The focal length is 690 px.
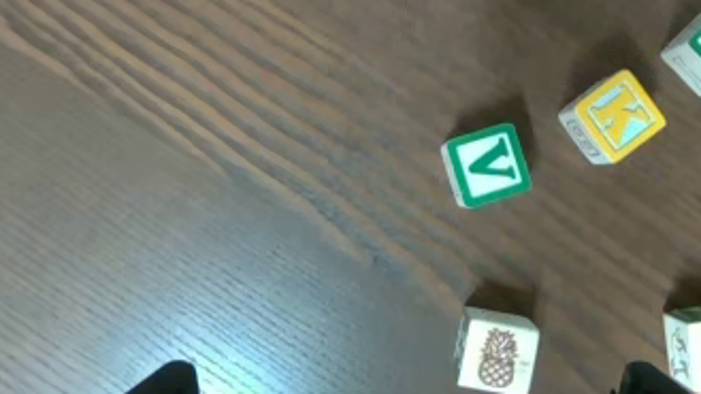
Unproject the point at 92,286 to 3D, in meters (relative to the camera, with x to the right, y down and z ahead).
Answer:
(-0.118, 0.041, 0.332)

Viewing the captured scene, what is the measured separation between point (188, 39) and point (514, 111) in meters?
0.16

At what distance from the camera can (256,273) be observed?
32.8 cm

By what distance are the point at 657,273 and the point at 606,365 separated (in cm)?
4.9

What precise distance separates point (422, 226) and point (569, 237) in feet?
0.23

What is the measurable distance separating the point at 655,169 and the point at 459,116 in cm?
9.6

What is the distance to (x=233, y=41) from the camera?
12.84 inches

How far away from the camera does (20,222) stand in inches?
13.10

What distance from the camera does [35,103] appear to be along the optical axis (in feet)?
1.09

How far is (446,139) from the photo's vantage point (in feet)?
1.06

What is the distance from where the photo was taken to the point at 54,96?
331 millimetres

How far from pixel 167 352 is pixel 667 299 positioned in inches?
9.24

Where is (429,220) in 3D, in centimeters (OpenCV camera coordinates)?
(3.7, 1.1, 32.3)

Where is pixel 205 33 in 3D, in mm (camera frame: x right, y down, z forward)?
(-67, -77, 327)

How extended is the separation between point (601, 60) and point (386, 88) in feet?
0.34

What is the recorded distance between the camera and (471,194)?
29.2cm

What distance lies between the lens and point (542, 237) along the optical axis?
320 mm

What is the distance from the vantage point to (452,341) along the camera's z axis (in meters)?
0.32
